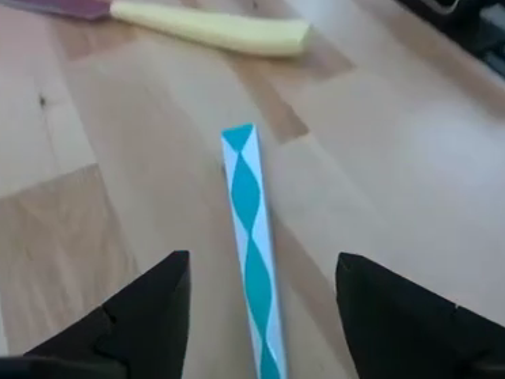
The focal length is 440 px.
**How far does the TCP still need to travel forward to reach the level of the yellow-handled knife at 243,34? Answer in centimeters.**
13.3 centimeters more.

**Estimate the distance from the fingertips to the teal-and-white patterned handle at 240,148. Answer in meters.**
My estimate: 0.068 meters.

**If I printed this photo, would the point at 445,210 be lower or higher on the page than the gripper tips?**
The point at 445,210 is higher in the photo.

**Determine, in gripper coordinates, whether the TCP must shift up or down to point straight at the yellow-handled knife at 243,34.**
Go up.

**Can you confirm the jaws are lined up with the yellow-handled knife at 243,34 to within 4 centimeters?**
nope

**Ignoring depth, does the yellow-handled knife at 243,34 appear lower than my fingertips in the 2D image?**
Nope.

